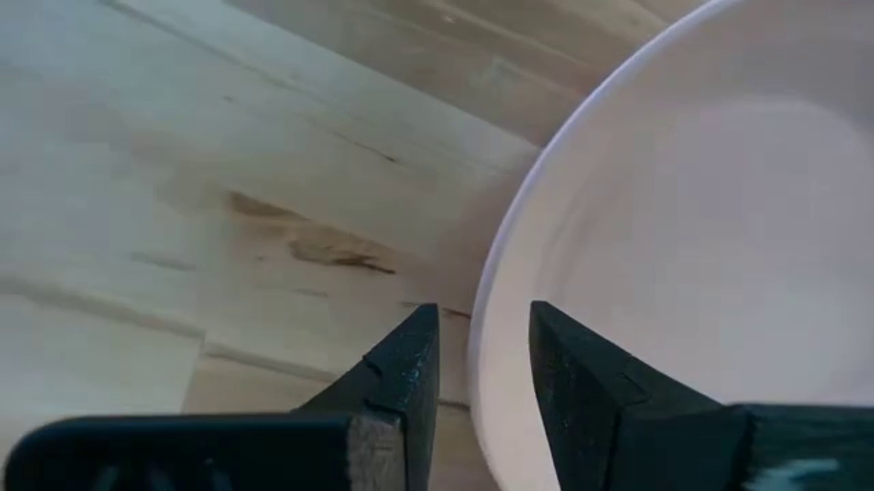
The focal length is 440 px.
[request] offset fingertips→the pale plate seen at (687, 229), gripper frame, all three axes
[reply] Right by 6.8 cm; up by 1.1 cm; forward by 3.8 cm.
